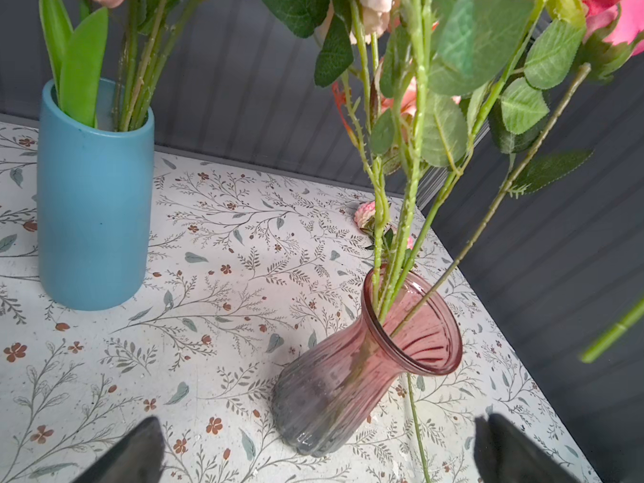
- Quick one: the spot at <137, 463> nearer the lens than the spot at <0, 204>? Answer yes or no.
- Yes
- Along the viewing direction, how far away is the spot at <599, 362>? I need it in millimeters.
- 627 millimeters
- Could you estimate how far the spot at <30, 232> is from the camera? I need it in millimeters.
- 375 millimeters
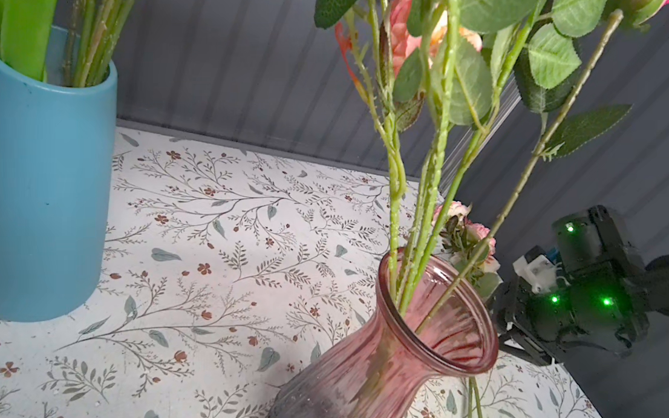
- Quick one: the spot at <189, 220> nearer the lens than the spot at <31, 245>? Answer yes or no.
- No
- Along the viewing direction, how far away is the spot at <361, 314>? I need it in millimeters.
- 551 millimeters
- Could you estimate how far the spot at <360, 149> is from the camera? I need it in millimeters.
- 863 millimeters
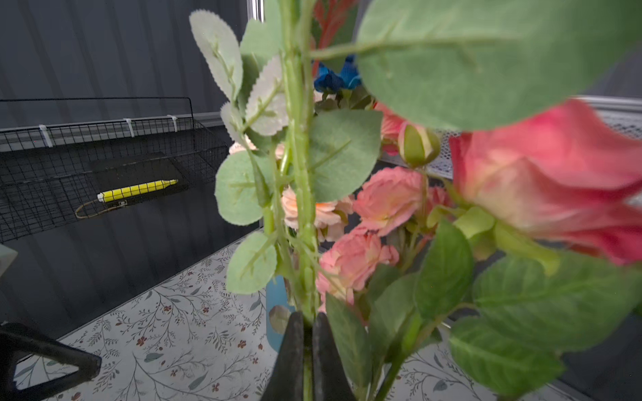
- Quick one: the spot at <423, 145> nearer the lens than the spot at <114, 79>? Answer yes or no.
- Yes
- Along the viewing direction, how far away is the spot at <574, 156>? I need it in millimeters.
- 80 millimeters
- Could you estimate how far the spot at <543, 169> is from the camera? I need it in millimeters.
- 85 millimeters
